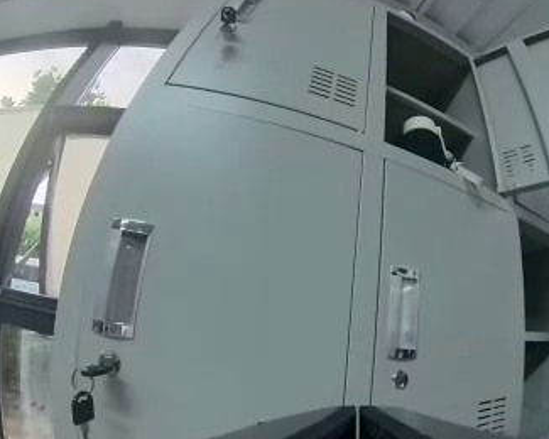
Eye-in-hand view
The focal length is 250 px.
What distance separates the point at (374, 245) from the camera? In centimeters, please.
~27.1 centimeters.
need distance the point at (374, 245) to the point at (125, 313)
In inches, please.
~10.2 inches.
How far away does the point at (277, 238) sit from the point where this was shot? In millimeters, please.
~261 millimeters.
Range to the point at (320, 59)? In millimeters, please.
~375 millimeters.
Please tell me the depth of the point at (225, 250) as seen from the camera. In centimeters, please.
~25.1 centimeters.
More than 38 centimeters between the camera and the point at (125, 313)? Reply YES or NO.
NO.
